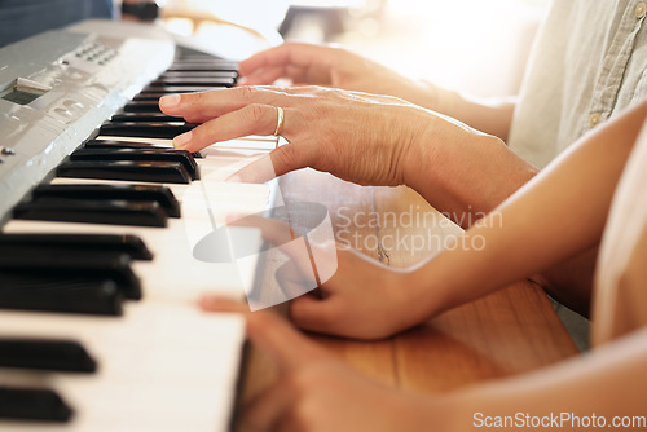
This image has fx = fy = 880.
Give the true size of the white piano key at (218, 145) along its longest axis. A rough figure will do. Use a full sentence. In real life, the white piano key at (218, 145) is about 5 inches long.
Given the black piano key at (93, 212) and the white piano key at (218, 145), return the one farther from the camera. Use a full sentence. In terms of distance to the camera, between the black piano key at (93, 212) and the white piano key at (218, 145) the larger belongs to the white piano key.
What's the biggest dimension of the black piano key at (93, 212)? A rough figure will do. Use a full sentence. From one end to the other, the black piano key at (93, 212) is roughly 3 inches.
